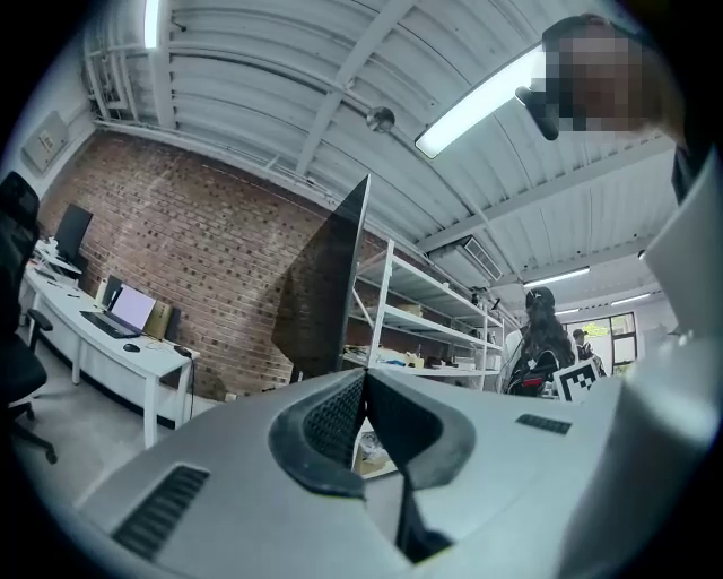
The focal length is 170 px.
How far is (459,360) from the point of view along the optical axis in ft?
6.043

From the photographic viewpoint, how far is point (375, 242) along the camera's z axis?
2.131m

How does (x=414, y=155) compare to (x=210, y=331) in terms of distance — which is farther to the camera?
(x=414, y=155)

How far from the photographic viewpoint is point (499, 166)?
46.38 inches

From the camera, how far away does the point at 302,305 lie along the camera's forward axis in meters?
0.738

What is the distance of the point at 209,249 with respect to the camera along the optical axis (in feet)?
3.793

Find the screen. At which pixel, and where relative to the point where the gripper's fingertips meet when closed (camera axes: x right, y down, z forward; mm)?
(328, 290), offset (-113, -45, 420)

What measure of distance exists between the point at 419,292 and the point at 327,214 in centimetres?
139.0

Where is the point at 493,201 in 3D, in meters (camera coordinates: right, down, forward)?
(1.529, -0.997, 1.567)

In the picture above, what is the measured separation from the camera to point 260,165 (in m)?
1.342

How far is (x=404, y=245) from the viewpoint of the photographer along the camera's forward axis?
229.3 centimetres

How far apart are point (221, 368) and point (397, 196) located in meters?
2.484

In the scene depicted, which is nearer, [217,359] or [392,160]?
[217,359]

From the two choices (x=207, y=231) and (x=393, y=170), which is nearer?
(x=207, y=231)

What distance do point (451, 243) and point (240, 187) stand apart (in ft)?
8.819

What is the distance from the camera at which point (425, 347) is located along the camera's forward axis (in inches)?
88.46

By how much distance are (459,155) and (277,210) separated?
1.865 meters

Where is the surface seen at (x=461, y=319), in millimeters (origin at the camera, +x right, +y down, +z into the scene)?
(1725, 554, 2670)
